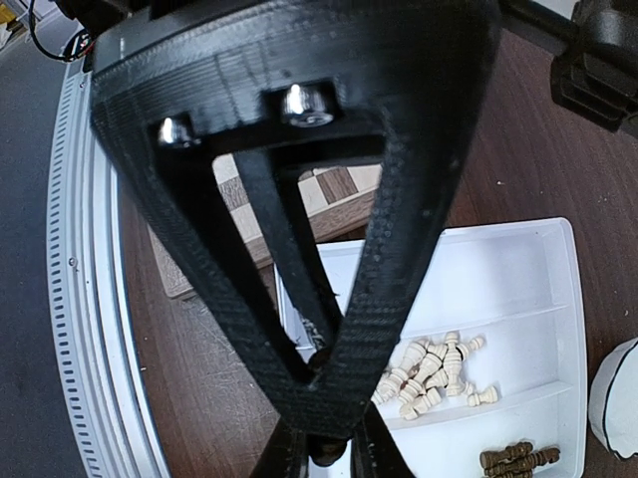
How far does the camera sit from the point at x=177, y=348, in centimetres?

30.2 centimetres

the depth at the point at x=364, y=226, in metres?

0.312 metres

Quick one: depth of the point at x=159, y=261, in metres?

0.298 metres

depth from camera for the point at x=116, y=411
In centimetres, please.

28.8 centimetres

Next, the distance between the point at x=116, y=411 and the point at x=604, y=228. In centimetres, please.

59.0 centimetres

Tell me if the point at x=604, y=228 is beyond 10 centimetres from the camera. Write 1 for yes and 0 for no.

1

